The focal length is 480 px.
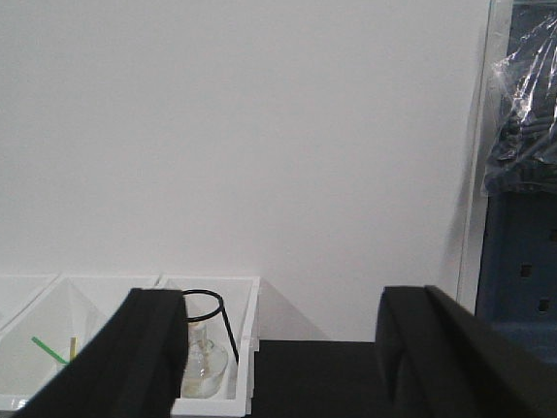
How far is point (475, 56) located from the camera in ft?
2.18

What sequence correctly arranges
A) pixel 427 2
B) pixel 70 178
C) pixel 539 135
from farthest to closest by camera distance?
pixel 70 178 → pixel 427 2 → pixel 539 135

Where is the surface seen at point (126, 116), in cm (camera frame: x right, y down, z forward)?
(-22.1, -13.4, 70.1)

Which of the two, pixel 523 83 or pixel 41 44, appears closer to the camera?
pixel 523 83

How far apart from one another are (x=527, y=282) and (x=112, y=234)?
2.089 feet

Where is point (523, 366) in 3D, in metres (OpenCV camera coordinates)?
(0.040, 0.026, 0.080)

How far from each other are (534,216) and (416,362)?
0.70 meters

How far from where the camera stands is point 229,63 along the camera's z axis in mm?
675

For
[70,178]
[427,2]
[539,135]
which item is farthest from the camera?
[70,178]

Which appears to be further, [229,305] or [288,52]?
[229,305]

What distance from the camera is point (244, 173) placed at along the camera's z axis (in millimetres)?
722

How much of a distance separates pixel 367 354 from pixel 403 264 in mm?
152

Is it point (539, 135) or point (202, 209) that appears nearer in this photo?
point (539, 135)

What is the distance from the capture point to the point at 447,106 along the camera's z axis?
0.69 metres

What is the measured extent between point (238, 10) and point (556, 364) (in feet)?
2.13

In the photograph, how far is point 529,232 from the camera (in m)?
0.70

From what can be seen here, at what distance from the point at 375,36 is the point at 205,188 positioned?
32.9 cm

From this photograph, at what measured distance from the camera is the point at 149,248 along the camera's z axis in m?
0.76

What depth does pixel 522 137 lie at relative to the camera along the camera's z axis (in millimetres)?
605

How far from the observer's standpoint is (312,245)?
0.75m

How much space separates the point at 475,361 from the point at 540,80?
25.03 inches

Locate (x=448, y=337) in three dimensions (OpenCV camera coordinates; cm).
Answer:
(3.3, 2.5, 9.5)

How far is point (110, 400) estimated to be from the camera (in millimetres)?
76
